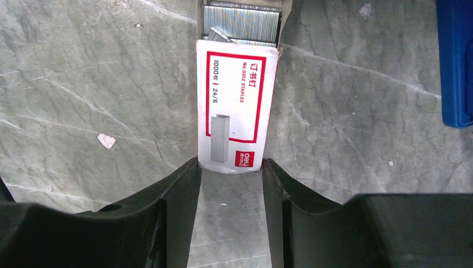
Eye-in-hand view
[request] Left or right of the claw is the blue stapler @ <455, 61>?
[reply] right
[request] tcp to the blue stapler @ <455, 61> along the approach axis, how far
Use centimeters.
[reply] approx. 2.9 centimetres
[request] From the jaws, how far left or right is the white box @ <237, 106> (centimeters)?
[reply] right by 0.4 centimetres
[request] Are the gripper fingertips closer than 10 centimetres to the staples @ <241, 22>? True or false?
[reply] true
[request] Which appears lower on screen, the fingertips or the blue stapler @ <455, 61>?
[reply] the fingertips
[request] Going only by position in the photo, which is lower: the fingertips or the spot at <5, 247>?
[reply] the spot at <5, 247>
